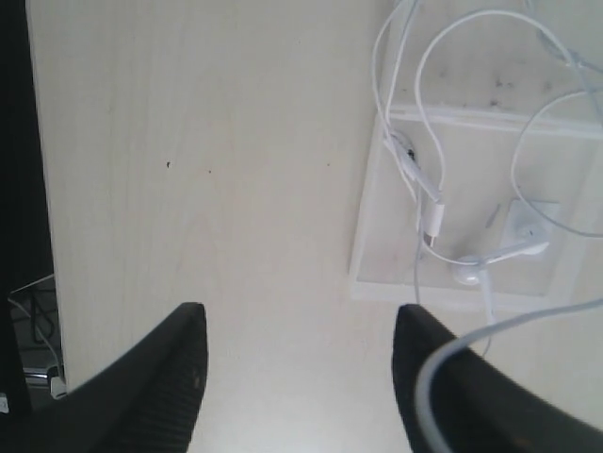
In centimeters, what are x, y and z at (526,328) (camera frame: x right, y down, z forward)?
(12.4, 6.6, 25.7)

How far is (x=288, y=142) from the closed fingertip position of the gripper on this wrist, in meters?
0.116

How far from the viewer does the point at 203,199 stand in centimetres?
22.5

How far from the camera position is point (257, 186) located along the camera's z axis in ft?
0.735

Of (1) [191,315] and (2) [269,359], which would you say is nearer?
(1) [191,315]

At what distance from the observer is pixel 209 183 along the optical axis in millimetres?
223

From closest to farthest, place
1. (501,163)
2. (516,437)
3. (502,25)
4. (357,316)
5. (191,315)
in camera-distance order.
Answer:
(516,437) → (191,315) → (502,25) → (501,163) → (357,316)

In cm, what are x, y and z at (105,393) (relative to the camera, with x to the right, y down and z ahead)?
(-3.1, 3.0, 7.6)

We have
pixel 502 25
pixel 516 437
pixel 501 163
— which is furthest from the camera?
pixel 501 163

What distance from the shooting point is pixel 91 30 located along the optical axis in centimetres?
19.9

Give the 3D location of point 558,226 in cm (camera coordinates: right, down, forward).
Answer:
(12.8, 0.9, 23.3)

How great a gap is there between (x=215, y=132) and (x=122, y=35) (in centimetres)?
5.5

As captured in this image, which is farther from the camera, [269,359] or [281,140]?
[269,359]

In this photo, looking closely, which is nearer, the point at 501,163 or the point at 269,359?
the point at 501,163

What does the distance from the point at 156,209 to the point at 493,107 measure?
165mm

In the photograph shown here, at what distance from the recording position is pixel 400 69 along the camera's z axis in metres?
0.208

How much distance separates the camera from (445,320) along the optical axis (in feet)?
0.832

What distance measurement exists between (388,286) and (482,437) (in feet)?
0.578

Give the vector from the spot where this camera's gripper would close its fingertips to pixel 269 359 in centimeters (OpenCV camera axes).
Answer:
(-1.6, 5.1, 13.8)

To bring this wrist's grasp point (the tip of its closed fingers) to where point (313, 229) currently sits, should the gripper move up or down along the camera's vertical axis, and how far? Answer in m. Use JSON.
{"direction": "up", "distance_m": 0.021}

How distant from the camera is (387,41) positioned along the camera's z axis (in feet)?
0.668

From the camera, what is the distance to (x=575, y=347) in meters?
0.263

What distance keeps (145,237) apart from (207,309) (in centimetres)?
5.0

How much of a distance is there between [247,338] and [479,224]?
0.135 m

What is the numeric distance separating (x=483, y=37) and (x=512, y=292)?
13.1cm

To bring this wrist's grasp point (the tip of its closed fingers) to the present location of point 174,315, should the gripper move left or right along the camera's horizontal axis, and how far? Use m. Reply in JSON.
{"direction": "left", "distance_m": 0.028}

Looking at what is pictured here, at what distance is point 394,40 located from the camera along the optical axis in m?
0.204
